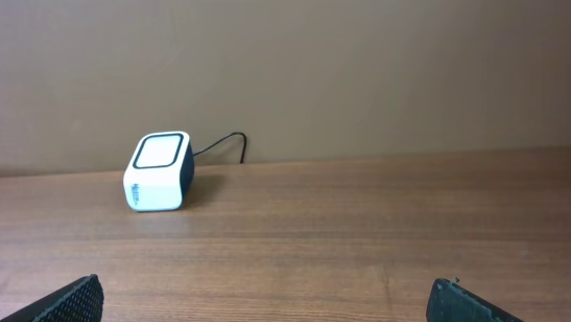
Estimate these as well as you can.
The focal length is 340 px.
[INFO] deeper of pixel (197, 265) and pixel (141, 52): pixel (141, 52)
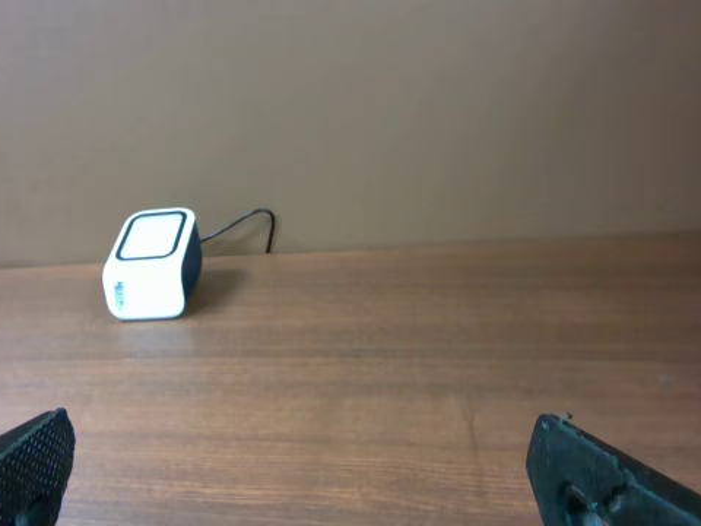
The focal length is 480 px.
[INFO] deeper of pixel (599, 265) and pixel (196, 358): pixel (599, 265)
